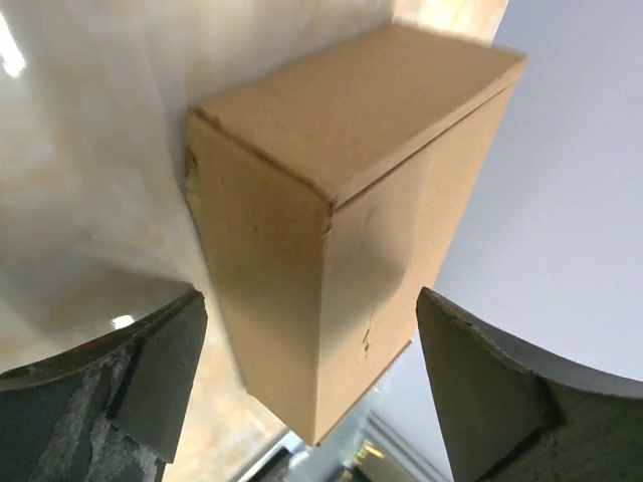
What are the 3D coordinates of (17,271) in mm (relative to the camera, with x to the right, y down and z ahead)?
(-74, 7, 94)

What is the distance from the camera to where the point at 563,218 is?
0.300 m

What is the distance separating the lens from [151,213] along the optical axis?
114 mm

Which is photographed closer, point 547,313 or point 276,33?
point 276,33

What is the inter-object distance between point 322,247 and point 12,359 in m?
0.091

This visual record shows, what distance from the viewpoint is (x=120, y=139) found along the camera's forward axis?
3.76 inches

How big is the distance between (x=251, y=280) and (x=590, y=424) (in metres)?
0.096

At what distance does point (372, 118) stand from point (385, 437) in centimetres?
62.7

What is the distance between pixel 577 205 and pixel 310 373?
0.833 feet

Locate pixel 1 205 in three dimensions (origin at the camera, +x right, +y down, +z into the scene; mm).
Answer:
(-69, -8, 84)

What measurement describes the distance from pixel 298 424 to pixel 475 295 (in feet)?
0.871

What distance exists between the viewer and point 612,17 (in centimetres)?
22.9

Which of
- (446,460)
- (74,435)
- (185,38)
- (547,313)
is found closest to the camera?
(74,435)

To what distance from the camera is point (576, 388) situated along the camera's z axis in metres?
0.063

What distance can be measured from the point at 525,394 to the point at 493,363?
0.013m

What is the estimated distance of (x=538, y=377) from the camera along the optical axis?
0.073m

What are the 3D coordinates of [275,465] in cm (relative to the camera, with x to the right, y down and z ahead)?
(-4.1, 20.1, 35.4)

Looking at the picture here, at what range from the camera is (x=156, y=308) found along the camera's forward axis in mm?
138

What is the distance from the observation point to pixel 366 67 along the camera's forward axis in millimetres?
118

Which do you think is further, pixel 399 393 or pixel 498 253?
pixel 399 393

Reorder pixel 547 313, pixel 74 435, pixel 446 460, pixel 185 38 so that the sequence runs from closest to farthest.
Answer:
pixel 74 435
pixel 185 38
pixel 547 313
pixel 446 460

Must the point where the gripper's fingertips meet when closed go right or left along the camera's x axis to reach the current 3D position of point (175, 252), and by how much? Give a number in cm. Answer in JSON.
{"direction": "left", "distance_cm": 4.5}

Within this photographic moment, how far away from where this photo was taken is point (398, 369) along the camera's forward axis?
560mm

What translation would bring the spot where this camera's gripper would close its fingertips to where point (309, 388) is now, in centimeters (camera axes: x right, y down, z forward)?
(-0.1, 3.6, 0.5)

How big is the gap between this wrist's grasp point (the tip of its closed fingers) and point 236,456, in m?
0.204

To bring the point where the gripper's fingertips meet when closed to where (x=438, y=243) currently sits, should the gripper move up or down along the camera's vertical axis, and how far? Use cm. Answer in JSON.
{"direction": "up", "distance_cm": 2.0}

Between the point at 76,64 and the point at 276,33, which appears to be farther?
the point at 276,33
